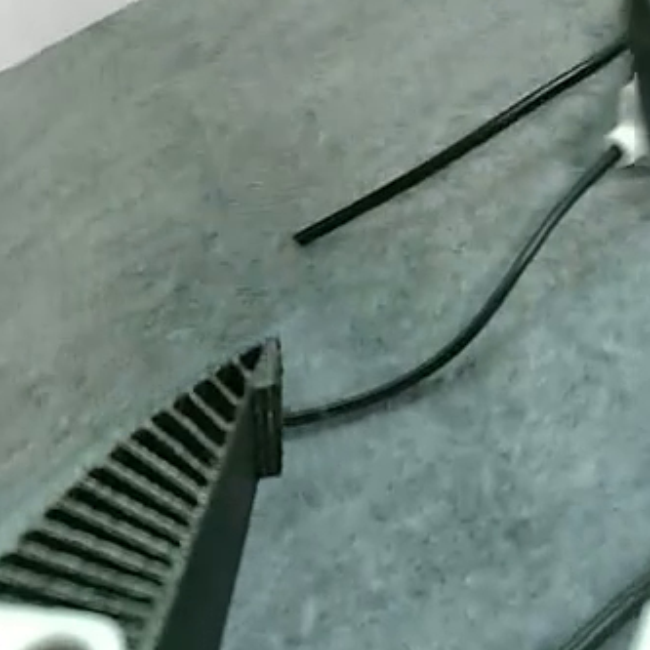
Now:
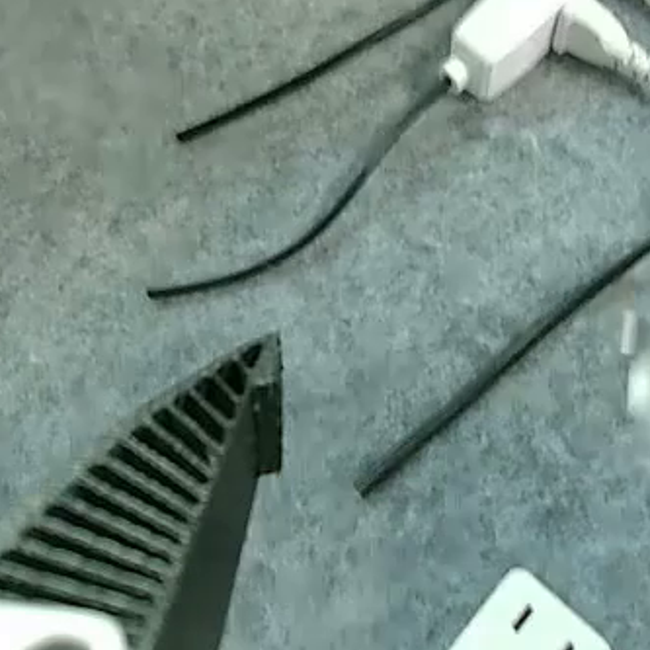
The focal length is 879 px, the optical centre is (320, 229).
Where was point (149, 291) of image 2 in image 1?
hidden
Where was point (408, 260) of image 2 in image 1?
[584, 371]
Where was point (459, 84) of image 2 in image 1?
[632, 154]
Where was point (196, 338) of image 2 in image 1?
[312, 476]
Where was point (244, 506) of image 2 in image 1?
on the gripper
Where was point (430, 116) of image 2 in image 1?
[597, 195]
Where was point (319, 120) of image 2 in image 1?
[460, 209]
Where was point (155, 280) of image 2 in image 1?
hidden
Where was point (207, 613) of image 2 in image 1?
on the gripper
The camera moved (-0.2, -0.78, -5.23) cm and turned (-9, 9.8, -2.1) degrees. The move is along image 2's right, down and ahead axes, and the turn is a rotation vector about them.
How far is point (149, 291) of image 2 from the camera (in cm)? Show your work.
Match in image 1: hidden, so can't triangulate
Estimated depth ≈ 29.2 cm
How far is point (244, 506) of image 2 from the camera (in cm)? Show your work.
Match in image 1: it moves with the camera, so can't triangulate
Estimated depth ≈ 11.6 cm
